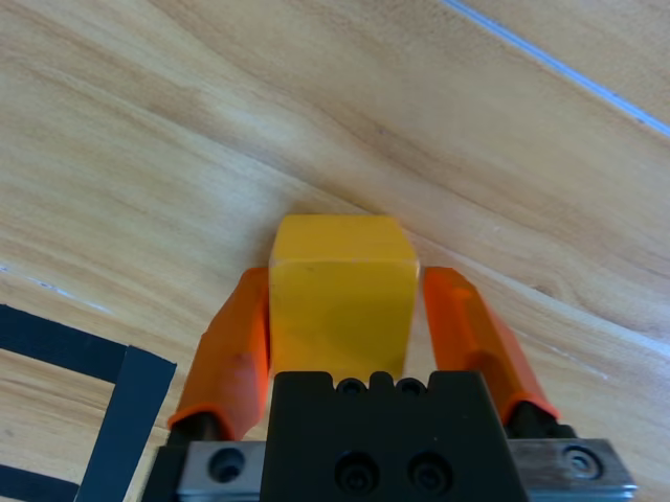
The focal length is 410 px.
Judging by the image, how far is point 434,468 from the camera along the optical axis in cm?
6.8

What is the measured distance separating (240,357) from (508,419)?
0.063m

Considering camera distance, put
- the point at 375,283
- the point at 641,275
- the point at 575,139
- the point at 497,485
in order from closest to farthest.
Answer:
1. the point at 497,485
2. the point at 375,283
3. the point at 575,139
4. the point at 641,275

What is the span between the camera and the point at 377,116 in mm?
129

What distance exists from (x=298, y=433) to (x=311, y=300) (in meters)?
0.046

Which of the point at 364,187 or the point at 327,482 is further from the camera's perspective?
the point at 364,187

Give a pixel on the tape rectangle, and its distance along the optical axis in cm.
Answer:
[116, 419], 17.1 cm

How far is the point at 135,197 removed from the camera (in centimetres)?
13.6

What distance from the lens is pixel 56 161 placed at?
0.131m

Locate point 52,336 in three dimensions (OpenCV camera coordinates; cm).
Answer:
(-10.8, 2.9, 15.5)

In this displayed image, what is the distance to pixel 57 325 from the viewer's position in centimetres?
15.4

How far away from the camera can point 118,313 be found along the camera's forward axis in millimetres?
152

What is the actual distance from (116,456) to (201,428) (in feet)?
0.420

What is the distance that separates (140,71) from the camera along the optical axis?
0.400 ft

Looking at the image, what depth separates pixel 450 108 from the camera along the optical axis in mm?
129

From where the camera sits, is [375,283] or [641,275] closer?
[375,283]

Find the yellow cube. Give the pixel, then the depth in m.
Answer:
(340, 298), 0.112 m

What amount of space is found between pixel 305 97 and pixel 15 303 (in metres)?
0.129

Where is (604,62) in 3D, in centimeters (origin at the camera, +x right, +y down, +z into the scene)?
(8.3, -6.1, 12.5)
